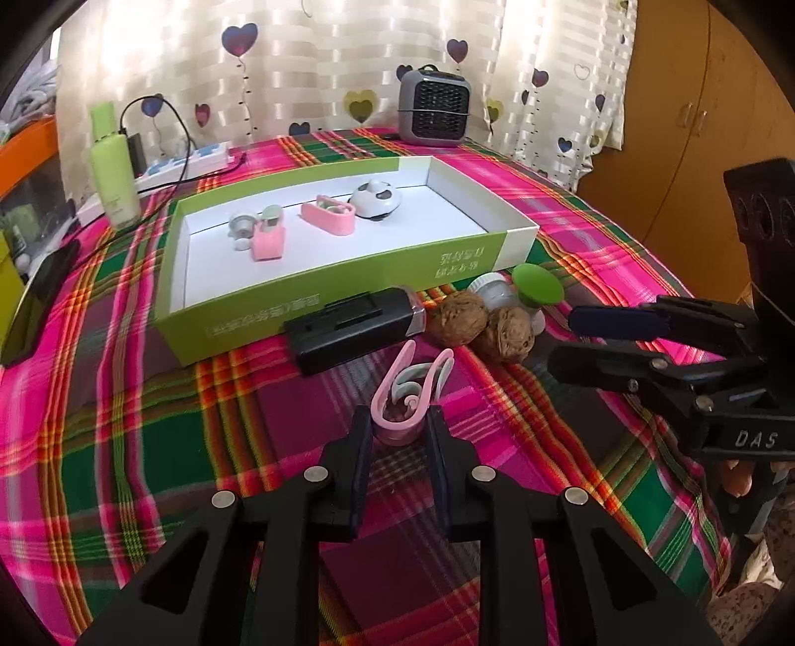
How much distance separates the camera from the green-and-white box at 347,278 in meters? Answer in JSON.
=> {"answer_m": 0.146}
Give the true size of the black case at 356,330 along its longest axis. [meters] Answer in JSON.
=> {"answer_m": 0.064}
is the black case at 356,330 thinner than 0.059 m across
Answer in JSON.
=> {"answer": true}
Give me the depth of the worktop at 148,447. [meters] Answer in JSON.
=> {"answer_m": 0.102}
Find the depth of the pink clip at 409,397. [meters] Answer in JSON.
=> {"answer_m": 0.122}
